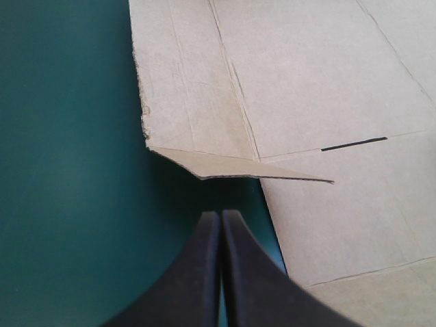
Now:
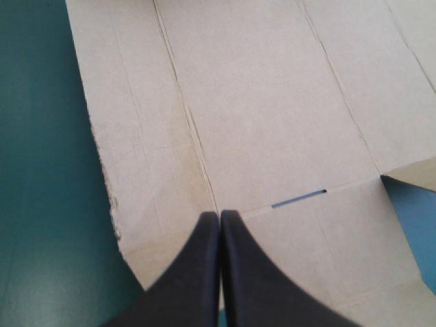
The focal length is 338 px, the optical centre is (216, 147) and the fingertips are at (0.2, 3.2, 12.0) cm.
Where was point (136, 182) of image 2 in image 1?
[172, 100]
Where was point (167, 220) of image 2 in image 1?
[201, 139]
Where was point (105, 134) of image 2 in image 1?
[145, 58]
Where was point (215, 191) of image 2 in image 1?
[256, 132]
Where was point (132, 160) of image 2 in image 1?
[170, 84]
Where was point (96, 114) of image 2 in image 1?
[139, 42]
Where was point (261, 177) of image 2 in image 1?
[308, 123]
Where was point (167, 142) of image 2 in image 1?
[207, 80]
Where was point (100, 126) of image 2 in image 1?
[141, 52]
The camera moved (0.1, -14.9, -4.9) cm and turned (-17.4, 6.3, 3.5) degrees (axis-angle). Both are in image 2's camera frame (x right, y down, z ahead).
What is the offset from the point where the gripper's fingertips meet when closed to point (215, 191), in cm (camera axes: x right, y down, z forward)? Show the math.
In image 1: (256, 132)
Lens distortion: small
Without the rotation = (256, 132) rotated by (17.4, -6.3, -3.5) degrees = (215, 23)
Parallax in y = 23 - 191 = -168 px
Pixels from centre = 23 - 147 = -124 px
Depth = (focal length * move down - pixels from centre * move ahead) / parallax = (338 * (-14.9) - (-124) * (-4.9)) / (-168) = (-5036.2 - 607.6) / (-168) = -5643.8 / (-168) = 33.6 cm
Right of the camera = (x - centre x) * depth / focal length = (215 - 216) * 33.6 / 338 = -0.1 cm
Down from the camera = (y - centre y) * depth / focal length = (191 - 147) * 33.6 / 338 = 4.4 cm
From the fingertips = (right, down, depth) - fingertips = (-0.1, 4.4, 33.6) - (0.2, 3.2, 12.0) = (-0.3, 1.2, 21.6) cm
Between the fingers? no
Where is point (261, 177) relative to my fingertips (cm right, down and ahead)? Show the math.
In image 1: (308, 123)
Lens distortion: small
Without the rotation = (308, 123) rotated by (17.4, -6.3, -3.5) degrees = (269, 11)
Parallax in y = 11 - 177 = -166 px
Pixels from centre = 11 - 147 = -136 px
Depth = (focal length * move down - pixels from centre * move ahead) / parallax = (338 * (-14.9) - (-136) * (-4.9)) / (-166) = (-5036.2 - 666.4) / (-166) = -5702.6 / (-166) = 34.4 cm
Right of the camera = (x - centre x) * depth / focal length = (261 - 216) * 34.4 / 338 = 4.6 cm
Down from the camera = (y - centre y) * depth / focal length = (177 - 147) * 34.4 / 338 = 3.1 cm
From the fingertips = (right, down, depth) - fingertips = (4.6, 3.1, 34.4) - (0.2, 3.2, 12.0) = (4.4, -0.1, 22.4) cm
Between the fingers? no
